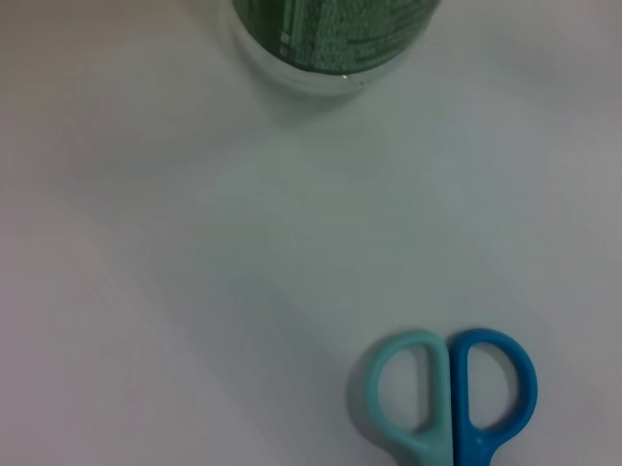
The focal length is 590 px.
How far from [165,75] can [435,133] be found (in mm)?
87

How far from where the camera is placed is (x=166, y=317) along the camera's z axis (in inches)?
7.18

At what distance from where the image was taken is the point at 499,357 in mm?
186

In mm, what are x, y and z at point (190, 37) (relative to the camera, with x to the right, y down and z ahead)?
(-36, -63, 188)

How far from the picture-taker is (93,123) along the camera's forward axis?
0.607ft

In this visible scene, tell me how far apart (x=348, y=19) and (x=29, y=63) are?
11.1 cm

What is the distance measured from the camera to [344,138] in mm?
188

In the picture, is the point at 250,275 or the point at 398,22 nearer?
the point at 398,22

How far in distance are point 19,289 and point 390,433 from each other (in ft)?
0.394

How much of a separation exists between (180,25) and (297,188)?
6.4cm

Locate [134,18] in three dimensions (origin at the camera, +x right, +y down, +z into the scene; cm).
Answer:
(-5.3, -6.8, 18.8)

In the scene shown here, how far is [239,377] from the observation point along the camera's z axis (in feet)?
0.597

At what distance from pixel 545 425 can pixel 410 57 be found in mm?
123

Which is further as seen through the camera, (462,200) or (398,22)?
(462,200)

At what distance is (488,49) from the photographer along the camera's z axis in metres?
0.192

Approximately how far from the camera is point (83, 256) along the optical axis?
182 millimetres

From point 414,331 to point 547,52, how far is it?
10.0 centimetres

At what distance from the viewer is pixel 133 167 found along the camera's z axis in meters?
0.185

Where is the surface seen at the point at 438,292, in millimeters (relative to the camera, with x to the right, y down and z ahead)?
(42, 18, 186)

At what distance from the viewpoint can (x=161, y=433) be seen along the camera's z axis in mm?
180

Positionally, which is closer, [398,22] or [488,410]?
[398,22]
